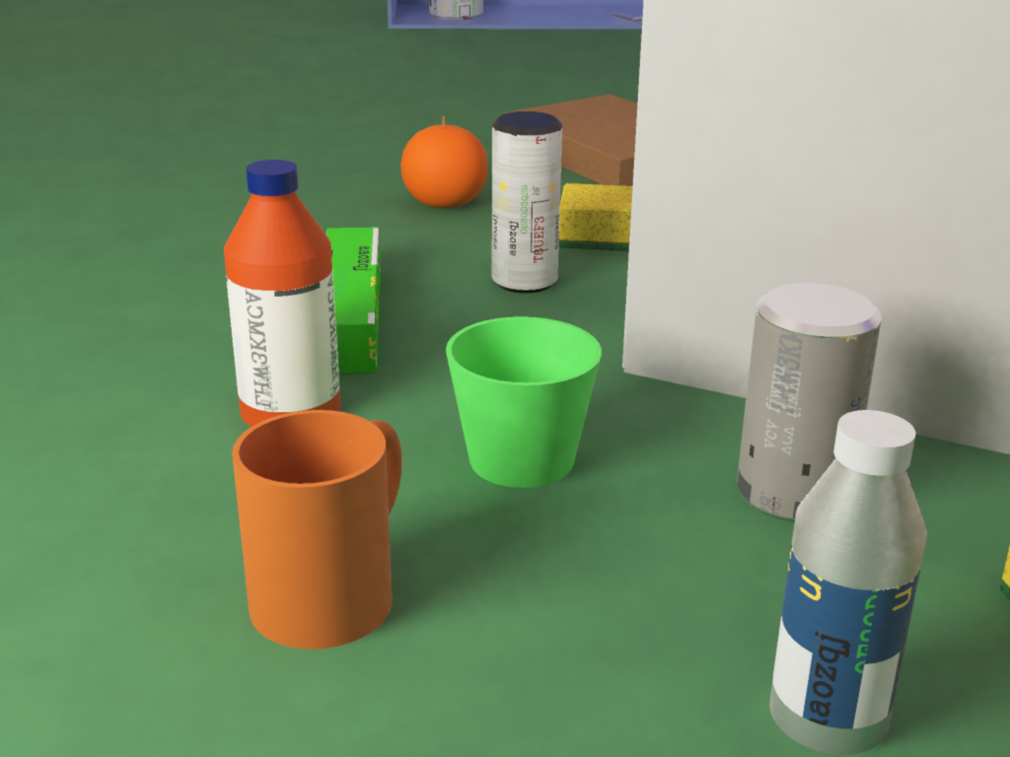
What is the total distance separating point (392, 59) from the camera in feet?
5.538

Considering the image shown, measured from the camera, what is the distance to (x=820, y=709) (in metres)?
0.537

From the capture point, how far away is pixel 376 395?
83.5 cm

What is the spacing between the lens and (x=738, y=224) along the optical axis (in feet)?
2.584

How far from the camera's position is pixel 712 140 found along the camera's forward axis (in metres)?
0.772

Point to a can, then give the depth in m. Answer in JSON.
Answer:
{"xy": [526, 200], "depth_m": 0.950}

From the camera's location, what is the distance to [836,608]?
1.679 ft

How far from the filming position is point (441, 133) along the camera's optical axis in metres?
1.127

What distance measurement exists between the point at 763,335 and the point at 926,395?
0.170m

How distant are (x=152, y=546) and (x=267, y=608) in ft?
0.365

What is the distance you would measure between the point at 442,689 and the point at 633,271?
352mm

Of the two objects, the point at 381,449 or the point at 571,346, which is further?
the point at 571,346

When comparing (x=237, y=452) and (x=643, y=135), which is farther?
(x=643, y=135)

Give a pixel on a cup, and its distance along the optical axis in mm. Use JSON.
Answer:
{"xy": [523, 414], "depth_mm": 701}

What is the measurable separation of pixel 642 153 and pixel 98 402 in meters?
0.391

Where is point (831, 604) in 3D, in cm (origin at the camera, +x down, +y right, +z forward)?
(9.3, 13.4, 51.2)

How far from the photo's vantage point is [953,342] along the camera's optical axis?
76.0 cm

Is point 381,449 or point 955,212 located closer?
point 381,449

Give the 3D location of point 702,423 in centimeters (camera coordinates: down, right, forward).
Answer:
(2.9, 12.7, 80.6)
